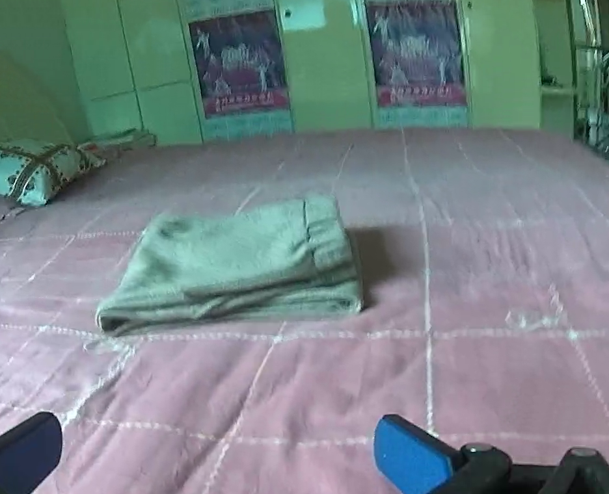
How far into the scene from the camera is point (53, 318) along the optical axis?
0.575 m

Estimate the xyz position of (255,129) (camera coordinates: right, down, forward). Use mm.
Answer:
(-223, -565, 2291)

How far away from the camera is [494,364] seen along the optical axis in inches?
16.50

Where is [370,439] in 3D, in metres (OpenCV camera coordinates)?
(0.053, 0.142, 0.346)

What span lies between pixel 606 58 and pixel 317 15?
344.4 centimetres

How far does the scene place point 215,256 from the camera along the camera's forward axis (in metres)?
0.614

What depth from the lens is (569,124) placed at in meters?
2.408

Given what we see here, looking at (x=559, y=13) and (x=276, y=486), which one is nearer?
(x=276, y=486)

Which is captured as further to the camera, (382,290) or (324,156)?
(324,156)

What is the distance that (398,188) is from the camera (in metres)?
0.944

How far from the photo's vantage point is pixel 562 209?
775mm

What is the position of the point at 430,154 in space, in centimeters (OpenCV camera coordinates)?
(32.1, -23.7, 119.4)

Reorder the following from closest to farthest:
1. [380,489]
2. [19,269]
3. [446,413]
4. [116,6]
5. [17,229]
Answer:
[380,489], [446,413], [19,269], [17,229], [116,6]

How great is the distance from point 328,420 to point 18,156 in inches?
50.10

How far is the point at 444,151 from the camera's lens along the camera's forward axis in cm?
120.4

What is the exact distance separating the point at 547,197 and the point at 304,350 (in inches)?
24.29

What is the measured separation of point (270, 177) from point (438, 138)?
536 mm

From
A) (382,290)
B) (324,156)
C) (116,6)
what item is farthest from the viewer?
(116,6)

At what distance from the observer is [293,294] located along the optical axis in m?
0.547

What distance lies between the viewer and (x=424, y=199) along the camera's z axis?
87.2cm

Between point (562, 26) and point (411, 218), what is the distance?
2.244 m

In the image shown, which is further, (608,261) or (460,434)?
(608,261)

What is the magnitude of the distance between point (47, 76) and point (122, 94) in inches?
16.00
